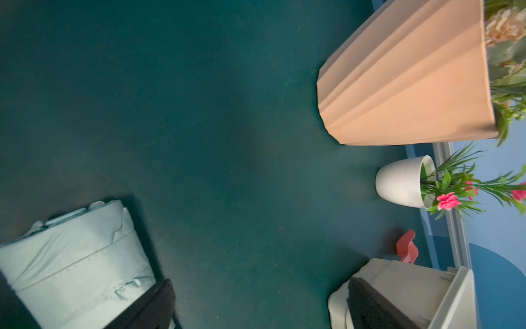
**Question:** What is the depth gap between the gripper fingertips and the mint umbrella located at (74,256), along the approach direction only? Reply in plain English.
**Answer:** Roughly 25 millimetres.

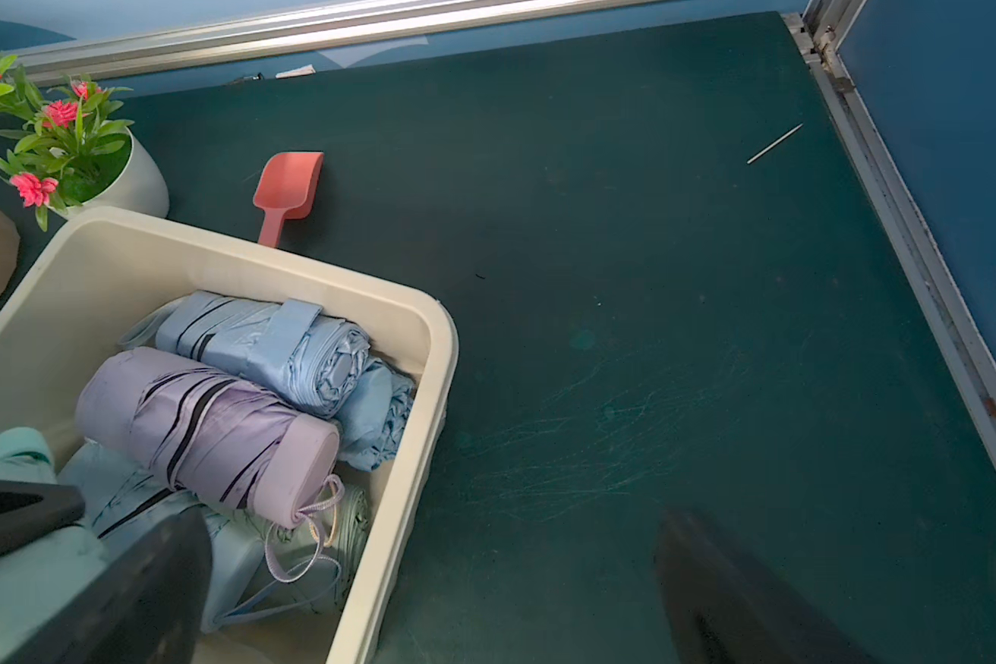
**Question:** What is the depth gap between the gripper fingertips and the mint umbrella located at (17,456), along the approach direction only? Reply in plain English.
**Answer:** Roughly 116 millimetres.

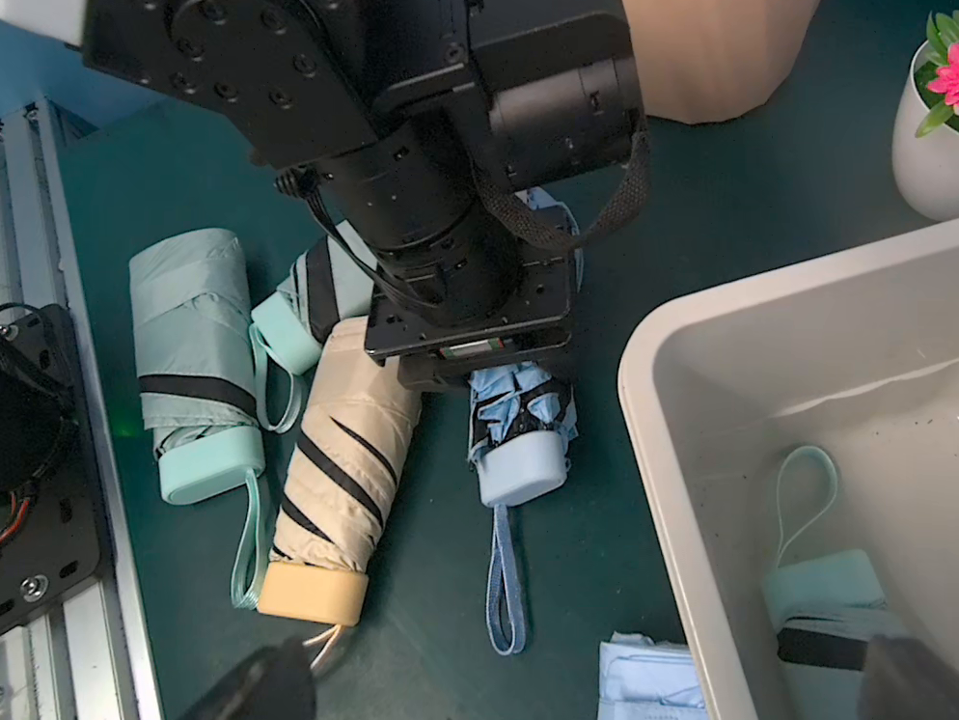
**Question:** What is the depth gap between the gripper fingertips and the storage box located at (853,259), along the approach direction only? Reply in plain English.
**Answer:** Roughly 187 millimetres.

